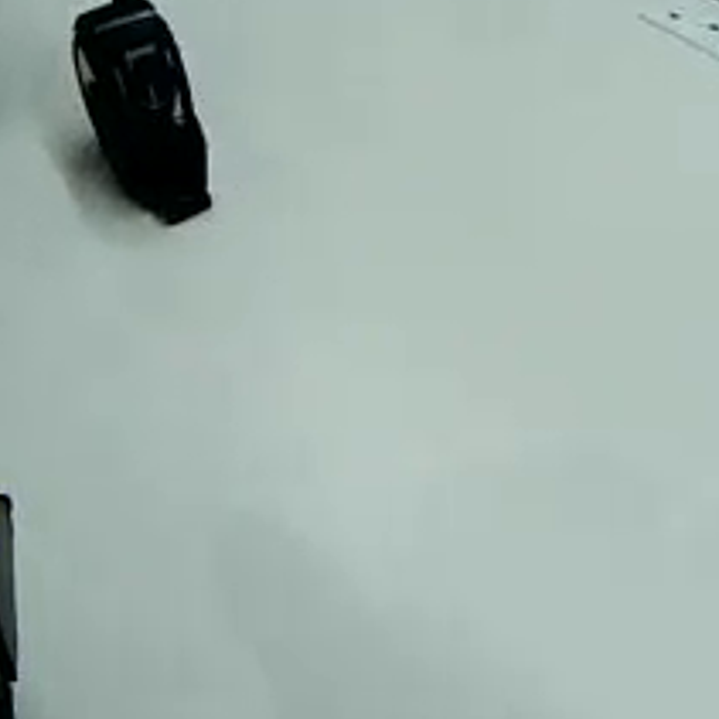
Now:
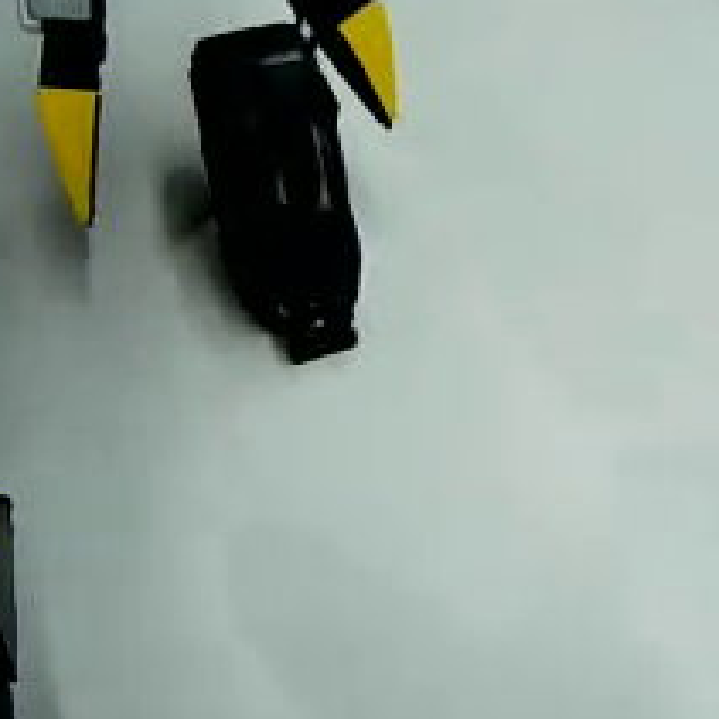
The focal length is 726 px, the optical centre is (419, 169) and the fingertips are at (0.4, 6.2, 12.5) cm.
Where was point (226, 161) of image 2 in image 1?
[106, 107]
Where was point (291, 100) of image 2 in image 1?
[150, 38]
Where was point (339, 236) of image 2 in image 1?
[191, 134]
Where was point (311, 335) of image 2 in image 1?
[179, 207]
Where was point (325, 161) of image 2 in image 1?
[176, 83]
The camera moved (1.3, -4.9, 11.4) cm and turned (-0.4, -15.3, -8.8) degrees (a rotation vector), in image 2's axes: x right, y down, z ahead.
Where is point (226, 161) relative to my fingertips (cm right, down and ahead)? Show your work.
Same point in image 1: (106, 107)
Lens distortion: too large to triangulate
Estimated depth ≈ 22.4 cm
Right of the camera ≈ -6.1 cm
Down from the camera ≈ -0.2 cm
Offset = (right, down, depth) - fingertips = (-6.1, -0.2, 22.4) - (0.4, 6.2, 12.5) = (-6.5, -6.4, 9.9) cm
Between the fingers? no
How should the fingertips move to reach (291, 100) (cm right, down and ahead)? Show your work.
Same point in image 1: (150, 38)
Lens distortion: too large to triangulate
Estimated depth ≈ 22.0 cm
Right of the camera = (x - centre x) * depth / focal length = (291 - 419) * 22.0 / 726 = -3.9 cm
Down from the camera = (y - centre y) * depth / focal length = (100 - 169) * 22.0 / 726 = -2.1 cm
Offset = (right, down, depth) - fingertips = (-3.9, -2.1, 22.0) - (0.4, 6.2, 12.5) = (-4.3, -8.3, 9.5) cm
Between the fingers? no
